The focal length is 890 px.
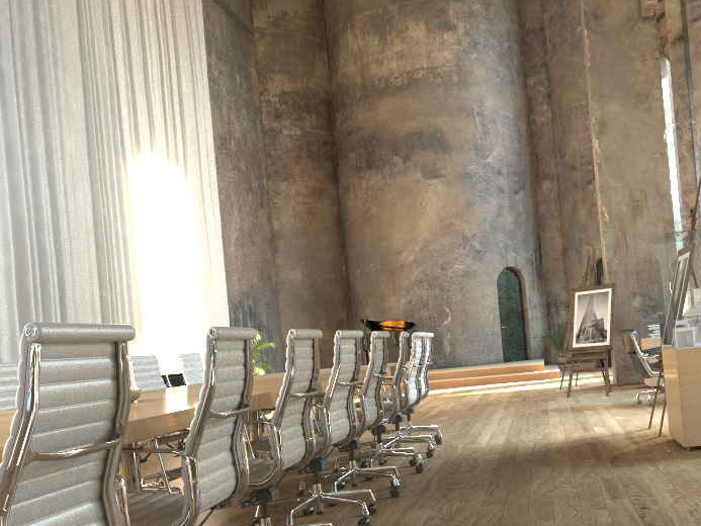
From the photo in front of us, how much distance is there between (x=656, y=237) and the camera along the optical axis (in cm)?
1372

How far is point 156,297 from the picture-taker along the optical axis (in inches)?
574

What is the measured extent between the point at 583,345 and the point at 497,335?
8589 mm

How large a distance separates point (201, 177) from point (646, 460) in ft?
42.3

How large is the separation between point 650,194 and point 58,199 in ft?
28.5

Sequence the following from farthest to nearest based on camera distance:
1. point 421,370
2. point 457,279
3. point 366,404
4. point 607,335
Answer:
point 457,279 → point 607,335 → point 421,370 → point 366,404

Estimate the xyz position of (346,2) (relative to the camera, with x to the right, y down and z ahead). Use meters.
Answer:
(-0.07, -6.31, 22.49)

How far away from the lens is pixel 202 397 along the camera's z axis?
2714 millimetres

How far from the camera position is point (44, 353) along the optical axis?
6.17 feet

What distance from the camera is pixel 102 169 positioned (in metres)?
13.4

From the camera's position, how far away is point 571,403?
1120cm

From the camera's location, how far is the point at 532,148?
22.6 meters

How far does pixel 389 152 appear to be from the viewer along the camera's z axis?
21509 mm

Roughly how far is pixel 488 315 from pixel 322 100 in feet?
23.4

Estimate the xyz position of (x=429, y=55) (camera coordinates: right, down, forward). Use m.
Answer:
(1.87, -4.85, 21.38)

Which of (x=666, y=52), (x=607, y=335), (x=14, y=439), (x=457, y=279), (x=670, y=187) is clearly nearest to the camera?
(x=14, y=439)

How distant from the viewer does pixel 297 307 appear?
2206 centimetres

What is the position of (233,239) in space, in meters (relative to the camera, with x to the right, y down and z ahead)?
(-2.48, -0.48, 19.24)

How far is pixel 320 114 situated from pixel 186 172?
726cm

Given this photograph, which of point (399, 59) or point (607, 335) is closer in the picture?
point (607, 335)

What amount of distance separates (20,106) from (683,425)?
8967mm

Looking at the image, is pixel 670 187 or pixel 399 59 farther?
pixel 399 59

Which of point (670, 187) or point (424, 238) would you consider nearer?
point (670, 187)
